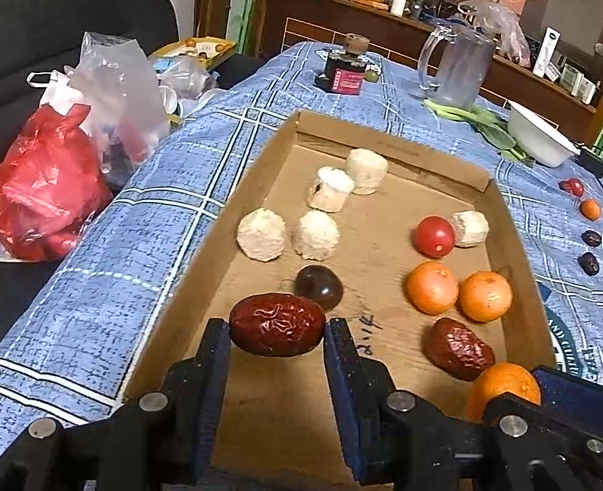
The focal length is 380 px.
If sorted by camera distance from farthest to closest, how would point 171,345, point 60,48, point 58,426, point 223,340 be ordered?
point 60,48
point 171,345
point 223,340
point 58,426

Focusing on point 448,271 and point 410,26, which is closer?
point 448,271

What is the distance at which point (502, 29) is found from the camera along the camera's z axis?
0.895 meters

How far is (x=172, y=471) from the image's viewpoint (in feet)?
0.213

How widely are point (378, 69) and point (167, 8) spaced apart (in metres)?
0.904

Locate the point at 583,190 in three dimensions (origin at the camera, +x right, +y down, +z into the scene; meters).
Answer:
(0.435, -0.078, 0.454)

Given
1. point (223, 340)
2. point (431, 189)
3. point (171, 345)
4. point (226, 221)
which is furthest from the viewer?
point (431, 189)

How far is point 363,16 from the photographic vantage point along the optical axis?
3.331 ft

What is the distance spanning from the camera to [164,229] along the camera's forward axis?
225mm

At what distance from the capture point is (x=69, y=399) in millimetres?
134

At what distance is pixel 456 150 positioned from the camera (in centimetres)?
42.2

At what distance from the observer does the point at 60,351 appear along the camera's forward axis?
0.149 metres

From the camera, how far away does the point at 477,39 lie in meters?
0.473

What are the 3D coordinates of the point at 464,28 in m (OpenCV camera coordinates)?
(0.262, -0.335, 0.481)

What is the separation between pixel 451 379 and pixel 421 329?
3.7cm

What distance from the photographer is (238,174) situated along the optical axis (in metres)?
0.291

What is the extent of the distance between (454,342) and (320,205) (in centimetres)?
14.0

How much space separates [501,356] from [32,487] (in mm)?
253

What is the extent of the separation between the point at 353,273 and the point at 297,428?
0.110 m

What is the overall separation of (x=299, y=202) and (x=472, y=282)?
140mm

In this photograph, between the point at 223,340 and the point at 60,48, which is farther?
the point at 60,48

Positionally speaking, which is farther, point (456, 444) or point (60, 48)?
point (60, 48)

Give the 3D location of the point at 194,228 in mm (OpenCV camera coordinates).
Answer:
(-68, -11, 233)
